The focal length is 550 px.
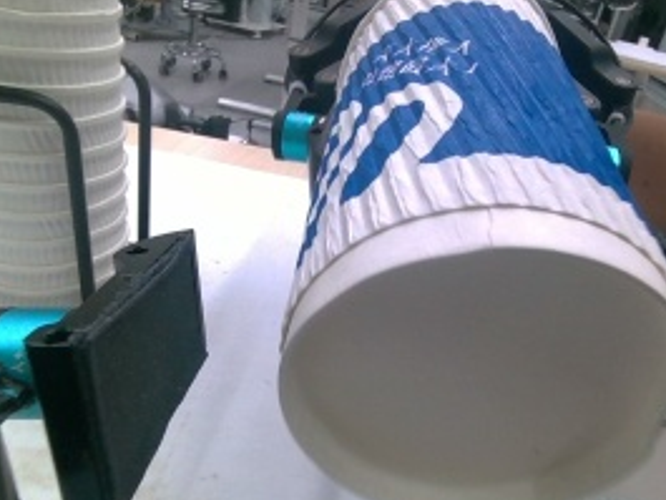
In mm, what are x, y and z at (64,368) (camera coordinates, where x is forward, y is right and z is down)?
(69, -33, 15)

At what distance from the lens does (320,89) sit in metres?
0.18

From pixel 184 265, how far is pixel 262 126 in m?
2.53

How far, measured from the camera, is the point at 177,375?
0.10m

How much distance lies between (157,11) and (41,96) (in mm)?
4659

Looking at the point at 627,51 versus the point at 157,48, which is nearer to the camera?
the point at 627,51

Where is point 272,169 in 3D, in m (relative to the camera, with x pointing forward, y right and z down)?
(0.543, -0.059, -0.079)

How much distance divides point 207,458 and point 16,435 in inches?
3.10

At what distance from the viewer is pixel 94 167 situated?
0.848 ft

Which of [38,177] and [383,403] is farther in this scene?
[38,177]

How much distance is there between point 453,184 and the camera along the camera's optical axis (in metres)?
0.08

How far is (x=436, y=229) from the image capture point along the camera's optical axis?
0.237 feet

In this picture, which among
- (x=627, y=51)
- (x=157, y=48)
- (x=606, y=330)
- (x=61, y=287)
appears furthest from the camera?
(x=157, y=48)

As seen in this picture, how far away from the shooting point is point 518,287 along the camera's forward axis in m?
0.07

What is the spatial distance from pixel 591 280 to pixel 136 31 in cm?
447.0

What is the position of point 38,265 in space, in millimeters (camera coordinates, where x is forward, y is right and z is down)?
(266, -139, 7)

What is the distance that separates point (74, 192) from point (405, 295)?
0.21 m

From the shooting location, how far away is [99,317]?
75 mm

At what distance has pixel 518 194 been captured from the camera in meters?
0.07

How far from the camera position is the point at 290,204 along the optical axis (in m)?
0.47

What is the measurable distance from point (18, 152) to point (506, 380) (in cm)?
23.1

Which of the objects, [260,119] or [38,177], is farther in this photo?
[260,119]

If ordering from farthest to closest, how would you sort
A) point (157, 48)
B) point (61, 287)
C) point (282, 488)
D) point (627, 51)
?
1. point (157, 48)
2. point (627, 51)
3. point (61, 287)
4. point (282, 488)
